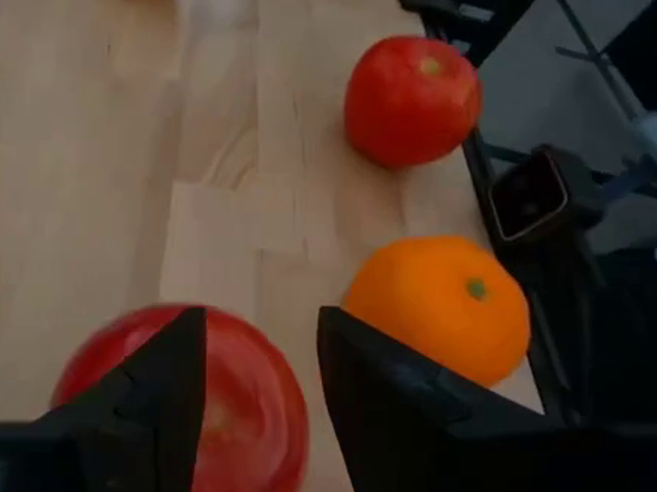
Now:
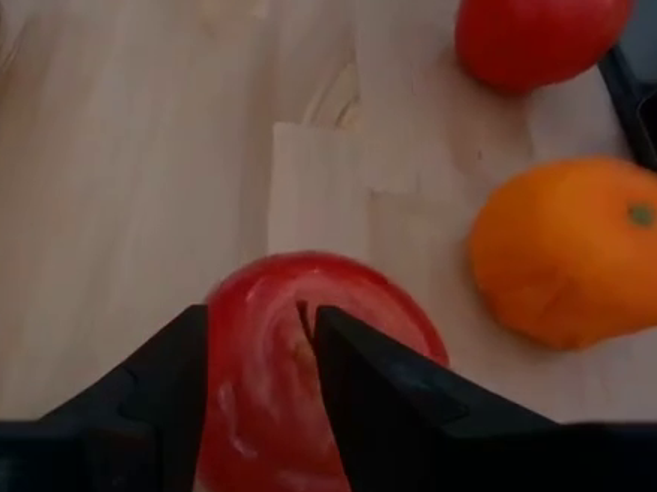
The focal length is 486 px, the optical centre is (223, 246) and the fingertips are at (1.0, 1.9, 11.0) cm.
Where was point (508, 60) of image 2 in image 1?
[384, 140]
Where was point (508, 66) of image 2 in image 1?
[386, 146]
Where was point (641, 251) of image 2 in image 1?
[477, 322]
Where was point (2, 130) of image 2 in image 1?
out of view
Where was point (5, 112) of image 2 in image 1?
out of view
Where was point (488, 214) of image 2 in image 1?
[361, 280]
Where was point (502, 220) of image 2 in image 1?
[370, 288]
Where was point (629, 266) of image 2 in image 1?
[466, 335]
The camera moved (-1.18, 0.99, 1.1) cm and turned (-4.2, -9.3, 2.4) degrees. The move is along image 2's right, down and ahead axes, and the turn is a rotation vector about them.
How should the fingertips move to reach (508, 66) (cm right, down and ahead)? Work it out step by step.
In image 1: (386, 146)
Lens distortion: small, but there's too little parallax to triangulate reliably
Estimated depth ≈ 25.0 cm
Right of the camera ≈ 14.8 cm
Down from the camera ≈ -9.4 cm
Offset = (right, down, depth) - fingertips = (14.8, -9.4, 25.0) - (1.0, 1.9, 11.0) = (13.8, -11.3, 14.0) cm
Would the fingertips close on that exact spot? no
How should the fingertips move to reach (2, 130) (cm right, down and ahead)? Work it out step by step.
In image 1: out of view, so can't triangulate
Estimated depth ≈ 23.0 cm
Right of the camera = (x - centre x) · depth / focal length = (2 - 223) · 23.0 / 486 = -10.5 cm
Down from the camera = (y - centre y) · depth / focal length = (130 - 246) · 23.0 / 486 = -5.5 cm
Offset = (right, down, depth) - fingertips = (-10.5, -5.5, 23.0) - (1.0, 1.9, 11.0) = (-11.5, -7.4, 12.0) cm
Would the fingertips close on that exact spot? no
